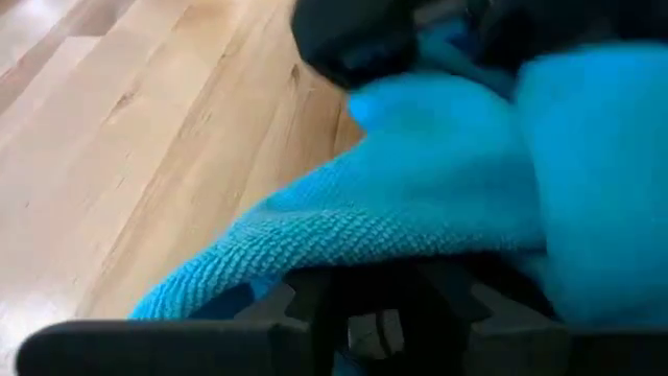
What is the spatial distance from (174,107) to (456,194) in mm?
122

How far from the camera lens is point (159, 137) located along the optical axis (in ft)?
0.45

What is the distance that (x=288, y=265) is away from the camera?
0.08 m

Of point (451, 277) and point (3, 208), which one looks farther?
point (3, 208)

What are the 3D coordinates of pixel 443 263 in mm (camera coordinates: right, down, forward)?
(26, 18, 83)

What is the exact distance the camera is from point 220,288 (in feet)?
0.26

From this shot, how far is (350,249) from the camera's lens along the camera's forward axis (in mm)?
79

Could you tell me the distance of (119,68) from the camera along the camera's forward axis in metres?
0.16

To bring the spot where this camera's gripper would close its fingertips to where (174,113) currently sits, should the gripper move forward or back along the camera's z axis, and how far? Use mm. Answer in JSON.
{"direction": "forward", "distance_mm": 34}

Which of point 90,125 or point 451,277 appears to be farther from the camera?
point 90,125

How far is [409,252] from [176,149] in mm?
101

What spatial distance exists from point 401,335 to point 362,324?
0.037ft

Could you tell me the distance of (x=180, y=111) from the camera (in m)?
0.14

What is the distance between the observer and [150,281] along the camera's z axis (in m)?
0.11

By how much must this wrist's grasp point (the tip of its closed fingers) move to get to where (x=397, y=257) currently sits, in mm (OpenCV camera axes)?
(5, -3, -25)

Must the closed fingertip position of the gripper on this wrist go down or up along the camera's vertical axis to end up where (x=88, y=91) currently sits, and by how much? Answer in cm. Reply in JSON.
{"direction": "up", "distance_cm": 6.5}

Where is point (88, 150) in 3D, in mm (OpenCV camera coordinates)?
(-102, -17, 137)

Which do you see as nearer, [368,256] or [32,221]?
[368,256]

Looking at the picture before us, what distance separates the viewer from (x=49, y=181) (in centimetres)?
13.1

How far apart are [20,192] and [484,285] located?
0.17 metres

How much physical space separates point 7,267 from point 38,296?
18 millimetres

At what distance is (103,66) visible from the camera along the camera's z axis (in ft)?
0.53

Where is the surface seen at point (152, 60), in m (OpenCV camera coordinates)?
(-0.089, -0.063, 0.162)

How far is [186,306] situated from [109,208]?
7.0 centimetres

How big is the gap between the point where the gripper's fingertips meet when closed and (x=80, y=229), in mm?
103
